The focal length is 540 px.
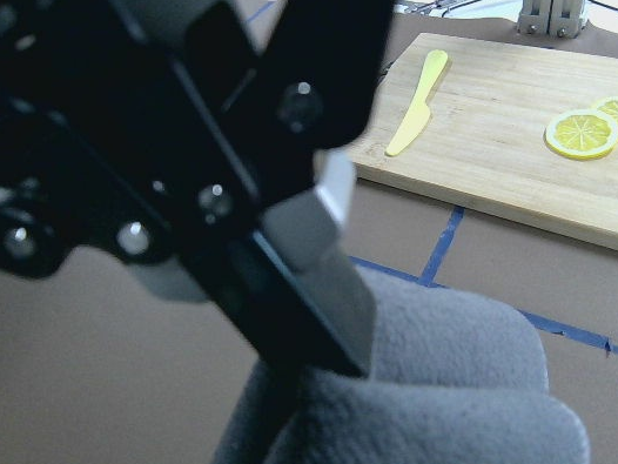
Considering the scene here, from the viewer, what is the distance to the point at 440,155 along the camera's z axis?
0.468 m

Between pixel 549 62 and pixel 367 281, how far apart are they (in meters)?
0.511

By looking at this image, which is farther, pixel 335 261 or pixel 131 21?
pixel 335 261

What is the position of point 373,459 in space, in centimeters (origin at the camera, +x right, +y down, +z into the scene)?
(1.1, 4.1, 9.8)

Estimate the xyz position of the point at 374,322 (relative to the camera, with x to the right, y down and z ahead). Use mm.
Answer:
(14, 19, 112)

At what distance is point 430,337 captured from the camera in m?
0.111

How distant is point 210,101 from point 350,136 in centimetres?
2.2

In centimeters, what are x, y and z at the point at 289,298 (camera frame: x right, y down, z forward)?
(-0.3, 1.2, 9.7)

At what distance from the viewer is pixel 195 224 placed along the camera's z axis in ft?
0.300

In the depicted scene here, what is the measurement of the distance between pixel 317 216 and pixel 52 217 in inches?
1.73

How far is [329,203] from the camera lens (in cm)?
9.2

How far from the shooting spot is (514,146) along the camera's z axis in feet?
1.508

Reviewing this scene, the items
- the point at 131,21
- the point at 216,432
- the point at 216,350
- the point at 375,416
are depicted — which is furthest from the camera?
the point at 216,350

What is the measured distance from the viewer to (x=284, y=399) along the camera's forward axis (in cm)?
11.2

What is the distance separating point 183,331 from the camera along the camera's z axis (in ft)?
1.327

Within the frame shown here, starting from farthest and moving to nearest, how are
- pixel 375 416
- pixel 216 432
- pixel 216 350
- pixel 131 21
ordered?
pixel 216 350 > pixel 216 432 > pixel 375 416 > pixel 131 21

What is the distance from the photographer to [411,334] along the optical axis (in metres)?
0.111

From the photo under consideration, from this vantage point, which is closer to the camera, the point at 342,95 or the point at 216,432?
the point at 342,95

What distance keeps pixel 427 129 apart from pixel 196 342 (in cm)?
27.6

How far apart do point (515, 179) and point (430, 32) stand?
296 millimetres

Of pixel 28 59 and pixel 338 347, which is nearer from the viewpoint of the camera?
pixel 28 59

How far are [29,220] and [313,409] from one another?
5.9cm

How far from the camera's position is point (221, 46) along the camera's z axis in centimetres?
9.3
